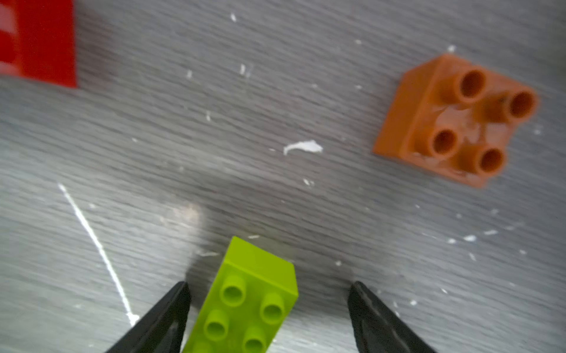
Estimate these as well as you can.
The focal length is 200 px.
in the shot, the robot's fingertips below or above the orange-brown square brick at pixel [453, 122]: Below
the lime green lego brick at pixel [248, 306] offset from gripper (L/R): Left by 0.01m
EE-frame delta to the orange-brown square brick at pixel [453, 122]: Right by 0.06m, up by 0.07m, back by 0.00m
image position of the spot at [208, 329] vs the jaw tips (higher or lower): Lower
